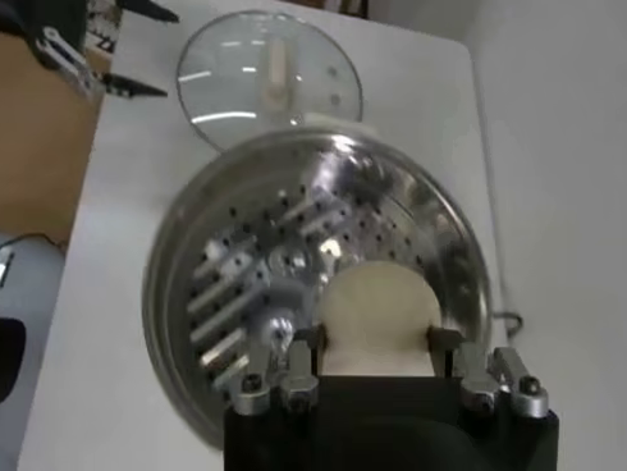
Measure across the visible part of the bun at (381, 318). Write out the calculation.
Real size ≈ 6.5 cm
Edge pixels: (323, 318), (442, 318)
Apparent size = 442 - 323 = 119 px
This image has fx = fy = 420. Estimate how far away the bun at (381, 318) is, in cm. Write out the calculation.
Depth = focal length × real size / apparent size = 420 × 6.5 / 119 = 22.9 cm
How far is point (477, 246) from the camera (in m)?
0.39
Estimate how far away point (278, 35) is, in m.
0.68
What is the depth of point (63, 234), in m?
1.16
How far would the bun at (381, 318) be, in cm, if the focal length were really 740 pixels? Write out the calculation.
Depth = focal length × real size / apparent size = 740 × 6.5 / 119 = 40.4 cm
